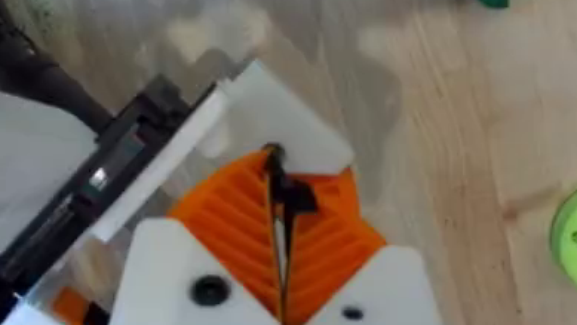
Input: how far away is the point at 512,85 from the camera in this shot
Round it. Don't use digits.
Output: Thirty-eight centimetres
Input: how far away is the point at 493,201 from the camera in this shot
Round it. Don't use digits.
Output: Forty centimetres
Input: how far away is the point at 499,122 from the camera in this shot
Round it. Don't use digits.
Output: Thirty-eight centimetres
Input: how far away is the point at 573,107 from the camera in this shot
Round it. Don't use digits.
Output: Thirty-eight centimetres
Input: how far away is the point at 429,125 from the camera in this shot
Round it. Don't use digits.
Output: Thirty-eight centimetres
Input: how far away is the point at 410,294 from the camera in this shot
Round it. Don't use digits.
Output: Thirteen centimetres
